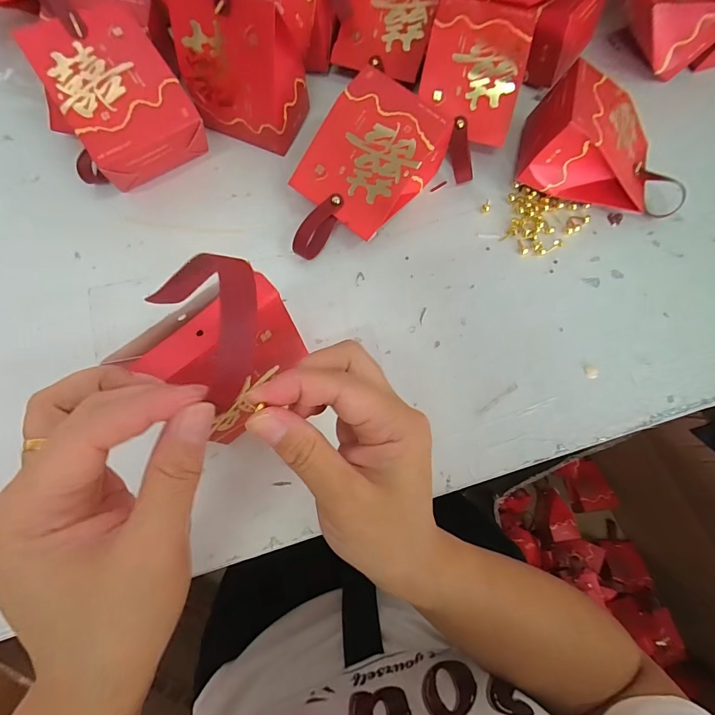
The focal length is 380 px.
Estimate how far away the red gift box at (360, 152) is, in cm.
31.2
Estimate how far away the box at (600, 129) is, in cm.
33.0
